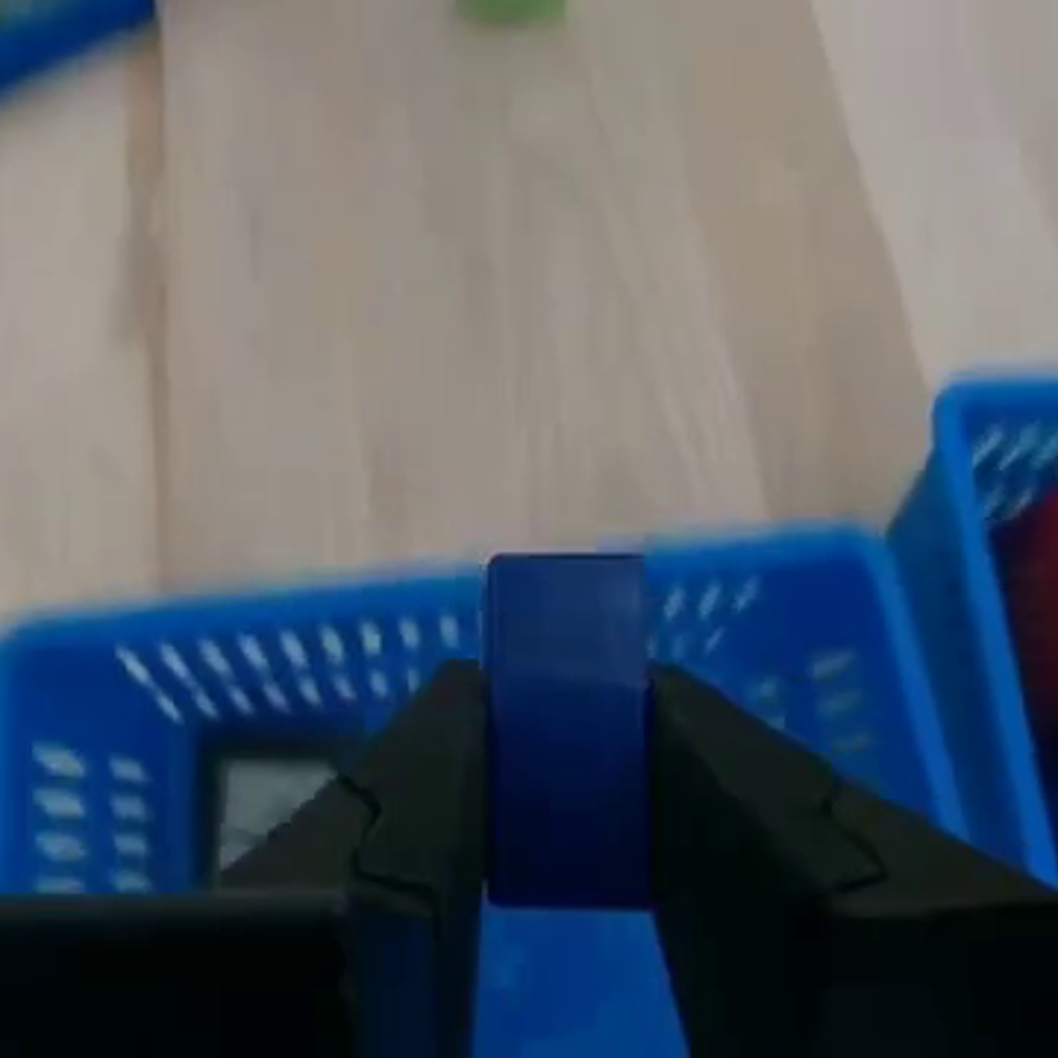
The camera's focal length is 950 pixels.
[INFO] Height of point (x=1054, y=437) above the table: 4.5 cm
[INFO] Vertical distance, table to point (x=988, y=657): 5.6 cm
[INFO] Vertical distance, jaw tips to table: 9.8 cm
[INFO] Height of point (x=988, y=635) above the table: 5.6 cm
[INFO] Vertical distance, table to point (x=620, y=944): 0.0 cm
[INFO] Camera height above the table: 20.7 cm
